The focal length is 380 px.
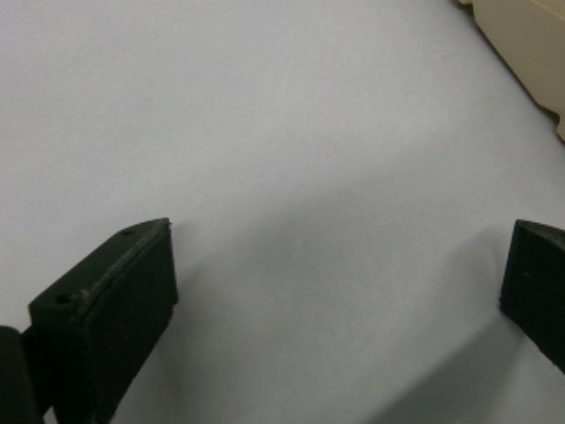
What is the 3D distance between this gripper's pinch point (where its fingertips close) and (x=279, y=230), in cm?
1.7

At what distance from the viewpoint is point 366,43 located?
0.153 metres

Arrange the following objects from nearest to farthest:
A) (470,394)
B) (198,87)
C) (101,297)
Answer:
(101,297) < (470,394) < (198,87)

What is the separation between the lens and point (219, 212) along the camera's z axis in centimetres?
10.8

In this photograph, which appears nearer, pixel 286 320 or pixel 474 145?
pixel 286 320

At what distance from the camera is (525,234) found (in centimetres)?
8.8

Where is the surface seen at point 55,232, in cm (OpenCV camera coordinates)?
(-6.7, 0.6, 11.8)

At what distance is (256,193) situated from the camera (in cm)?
11.7

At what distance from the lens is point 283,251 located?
0.103 meters

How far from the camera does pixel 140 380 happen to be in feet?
0.296

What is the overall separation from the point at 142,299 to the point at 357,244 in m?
0.056

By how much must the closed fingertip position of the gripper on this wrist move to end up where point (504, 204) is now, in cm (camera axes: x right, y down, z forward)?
(5.4, -1.0, 0.5)

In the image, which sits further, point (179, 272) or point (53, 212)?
point (53, 212)

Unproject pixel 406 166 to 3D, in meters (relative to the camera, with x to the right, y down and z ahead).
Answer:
(0.040, -0.014, 0.120)

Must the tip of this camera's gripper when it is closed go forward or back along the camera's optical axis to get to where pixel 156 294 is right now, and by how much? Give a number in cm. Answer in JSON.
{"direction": "back", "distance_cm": 2.7}

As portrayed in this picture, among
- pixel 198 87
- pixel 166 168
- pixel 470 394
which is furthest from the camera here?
pixel 198 87

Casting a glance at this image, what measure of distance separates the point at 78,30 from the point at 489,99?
0.543 ft

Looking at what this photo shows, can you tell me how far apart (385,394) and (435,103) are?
10.6cm

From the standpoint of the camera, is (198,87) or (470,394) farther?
(198,87)

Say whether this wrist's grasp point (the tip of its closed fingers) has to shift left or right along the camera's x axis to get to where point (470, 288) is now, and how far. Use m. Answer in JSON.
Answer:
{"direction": "right", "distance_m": 0.034}

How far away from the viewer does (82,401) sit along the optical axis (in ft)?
0.205

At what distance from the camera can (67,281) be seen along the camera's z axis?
6.7 cm

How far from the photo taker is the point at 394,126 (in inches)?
5.46

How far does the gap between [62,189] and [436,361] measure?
0.123 meters

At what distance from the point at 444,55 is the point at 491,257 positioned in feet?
0.292

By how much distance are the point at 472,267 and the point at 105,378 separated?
0.093m

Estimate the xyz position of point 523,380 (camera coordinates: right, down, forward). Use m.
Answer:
(0.060, 0.042, 0.091)
